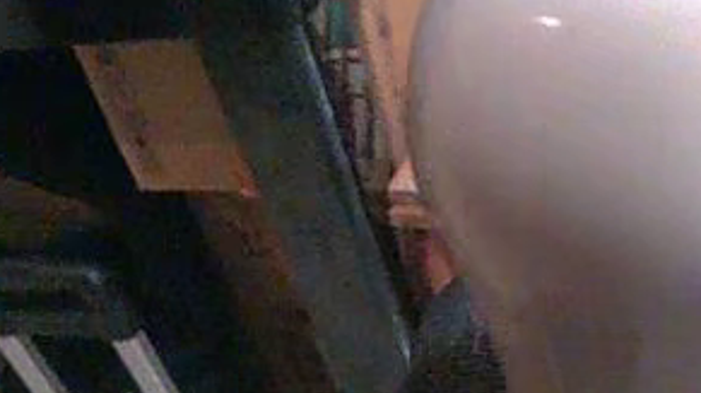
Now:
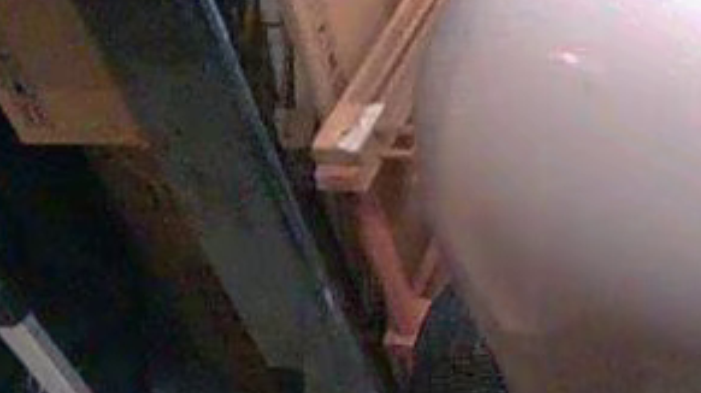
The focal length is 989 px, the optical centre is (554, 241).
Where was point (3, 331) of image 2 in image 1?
[119, 345]
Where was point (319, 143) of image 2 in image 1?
[393, 186]
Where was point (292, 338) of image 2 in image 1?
[363, 361]
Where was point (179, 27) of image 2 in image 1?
[285, 85]
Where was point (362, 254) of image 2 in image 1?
[426, 287]
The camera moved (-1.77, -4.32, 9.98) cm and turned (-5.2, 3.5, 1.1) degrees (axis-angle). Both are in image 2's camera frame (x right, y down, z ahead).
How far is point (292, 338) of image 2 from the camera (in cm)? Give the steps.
In image 1: (363, 361)
Lens distortion: small
Corrected for the turn = (363, 361) rotated by (5.2, -3.5, -1.1) degrees = (303, 276)
Shift in y = 276 - 338 = -62 px
Pixels from centre = 276 - 241 = 35 px
Depth = (focal length * move down - pixels from centre * move ahead) / shift = (989 * (-4.32) - 35 * 9.98) / (-62) = (-4272.48 - 349.3) / (-62) = -4621.78 / (-62) = 74.5 cm
